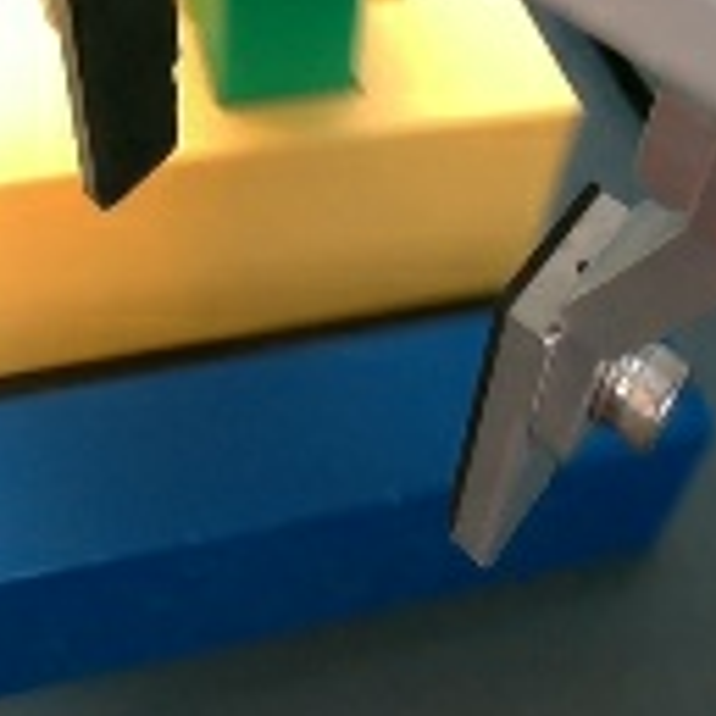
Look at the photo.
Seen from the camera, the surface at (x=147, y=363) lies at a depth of 9.9 inches.
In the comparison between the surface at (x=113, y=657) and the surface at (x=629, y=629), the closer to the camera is the surface at (x=113, y=657).
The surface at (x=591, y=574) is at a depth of 9.4 inches.
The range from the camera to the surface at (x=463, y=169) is 9.9 inches.
